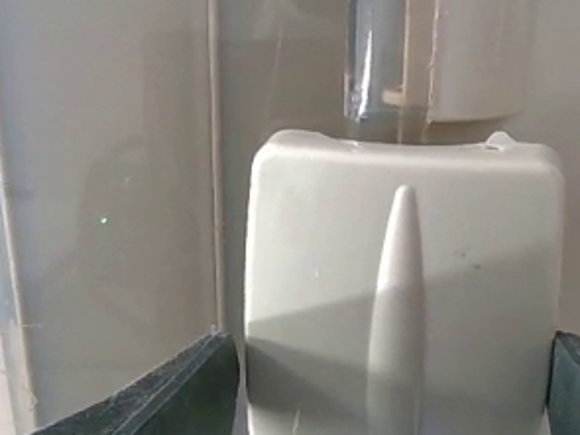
> The spot at 343,67 and the spot at 260,178: distance? Measure in centimeters. Tell me briefly.
About 3.5 cm.
> Next, the distance between the spot at 447,292 and the spot at 8,144. Measure in centimeters. Tell me briefly.
Around 9.6 cm.
> What's the distance between the spot at 185,384 and the spot at 439,313? Measure in centimeters. Tell me briefly.
About 4.4 cm, straight-line.
> Which is the closer of the two, the spot at 439,313 or the spot at 8,144? Answer in a sentence.
Pretty sure it's the spot at 439,313.
> Depth-wise, which is further back, the spot at 447,292 or the spot at 140,335? Answer in a sentence.
That would be the spot at 140,335.
> Has the spot at 343,67 got more than 30 cm of space between it and the camera?
no
> What distance separates the spot at 185,384 from the camera? Measure in centimeters. Answer in a sentence.
I'd estimate 11.7 cm.
> Is the spot at 260,178 nearer than 30 cm to the camera or not?
yes
